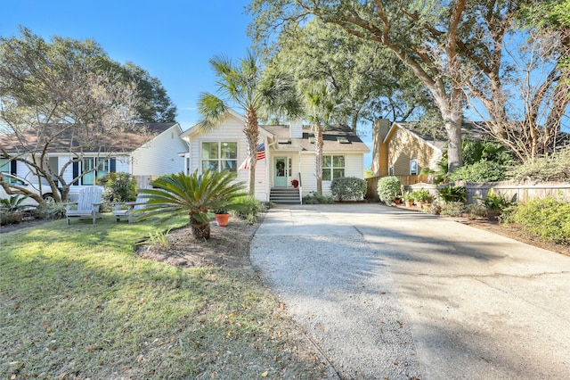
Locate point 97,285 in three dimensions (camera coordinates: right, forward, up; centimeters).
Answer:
(-247, 355, -126)

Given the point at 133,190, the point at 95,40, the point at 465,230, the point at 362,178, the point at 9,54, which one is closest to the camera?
the point at 465,230

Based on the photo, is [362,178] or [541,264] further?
[362,178]

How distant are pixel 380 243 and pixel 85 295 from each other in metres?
5.04

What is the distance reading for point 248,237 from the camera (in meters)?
5.99

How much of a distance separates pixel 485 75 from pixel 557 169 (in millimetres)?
8852

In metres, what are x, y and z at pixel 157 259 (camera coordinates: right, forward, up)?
(-2.09, 4.42, -1.13)

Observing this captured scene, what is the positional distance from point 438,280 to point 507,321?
101cm

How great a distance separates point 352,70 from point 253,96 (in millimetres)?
10599

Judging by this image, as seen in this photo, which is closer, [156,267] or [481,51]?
[156,267]

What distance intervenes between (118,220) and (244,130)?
5813 millimetres

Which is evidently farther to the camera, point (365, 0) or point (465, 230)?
point (365, 0)

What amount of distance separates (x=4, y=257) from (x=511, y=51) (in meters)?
15.6

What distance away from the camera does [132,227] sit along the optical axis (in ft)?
23.2

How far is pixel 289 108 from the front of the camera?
36.7ft

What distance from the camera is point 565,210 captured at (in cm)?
547

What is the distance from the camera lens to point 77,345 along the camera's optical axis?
2498 millimetres

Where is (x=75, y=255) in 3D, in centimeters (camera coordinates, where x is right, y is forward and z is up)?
(-360, 463, -112)

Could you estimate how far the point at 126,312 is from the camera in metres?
2.96

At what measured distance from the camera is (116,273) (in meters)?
3.88

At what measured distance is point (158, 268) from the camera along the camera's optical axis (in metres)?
4.00

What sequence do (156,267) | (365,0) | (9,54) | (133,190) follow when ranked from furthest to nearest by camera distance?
(133,190) → (365,0) → (9,54) → (156,267)

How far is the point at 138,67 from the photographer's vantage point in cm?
3041
